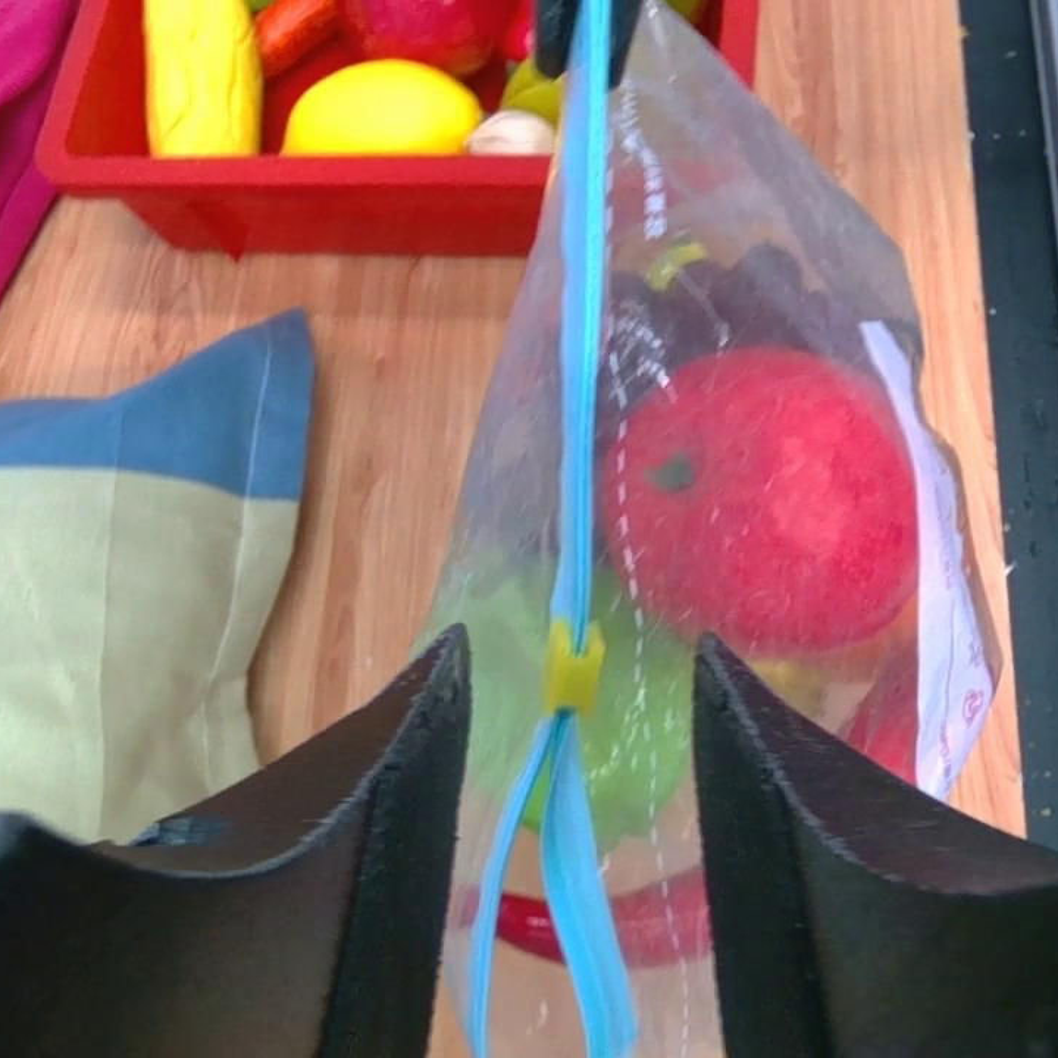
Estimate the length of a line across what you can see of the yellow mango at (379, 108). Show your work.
True span ≈ 7.9 cm
Opposite edges: (293, 108), (481, 108)
Apparent span = 481 - 293 = 188 px
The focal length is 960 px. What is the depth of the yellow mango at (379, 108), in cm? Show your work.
Depth = focal length * true span / apparent span = 960 * 7.9 / 188 = 40.3 cm
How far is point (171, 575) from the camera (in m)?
0.331
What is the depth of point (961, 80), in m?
0.430
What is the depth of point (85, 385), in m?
0.449
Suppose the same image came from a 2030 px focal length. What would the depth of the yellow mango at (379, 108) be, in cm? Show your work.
Depth = focal length * true span / apparent span = 2030 * 7.9 / 188 = 85.3 cm
